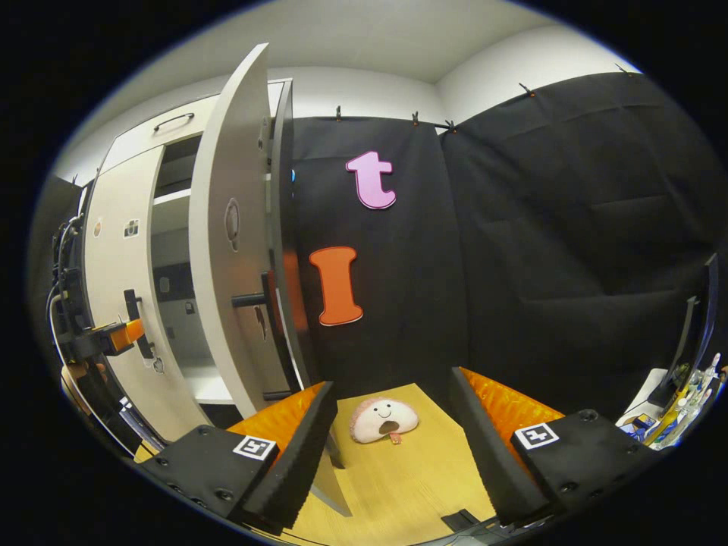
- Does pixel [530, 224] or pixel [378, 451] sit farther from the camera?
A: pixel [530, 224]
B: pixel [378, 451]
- A
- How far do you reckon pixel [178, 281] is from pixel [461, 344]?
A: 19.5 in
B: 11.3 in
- A
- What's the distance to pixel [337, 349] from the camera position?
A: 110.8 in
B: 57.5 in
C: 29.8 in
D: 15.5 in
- D
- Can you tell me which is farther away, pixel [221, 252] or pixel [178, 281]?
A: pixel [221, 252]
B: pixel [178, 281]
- B
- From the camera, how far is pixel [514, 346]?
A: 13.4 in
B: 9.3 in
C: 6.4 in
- A
